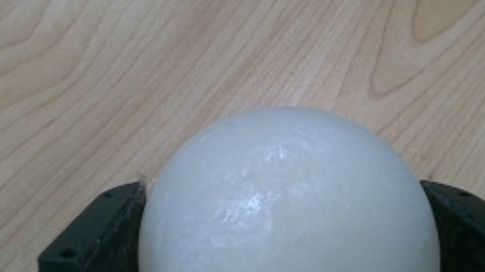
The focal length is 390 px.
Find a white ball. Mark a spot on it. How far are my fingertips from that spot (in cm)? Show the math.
Where the fingertips would meet: at (273, 209), depth ≈ 11.4 cm
White ball: at (289, 242), depth ≈ 6.9 cm
Forward = object depth - fingertip depth = 6.9 - 11.4 = -4.5 cm
Right of the fingertips ≈ -0.1 cm
Down from the fingertips ≈ 0.3 cm
Straight-line distance = √(forward² + right² + down²) = √((-4.5)² + (-0.1)² + 0.3²) = 4.5 cm
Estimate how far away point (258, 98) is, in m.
0.132
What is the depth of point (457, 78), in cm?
13.2
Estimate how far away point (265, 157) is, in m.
0.075
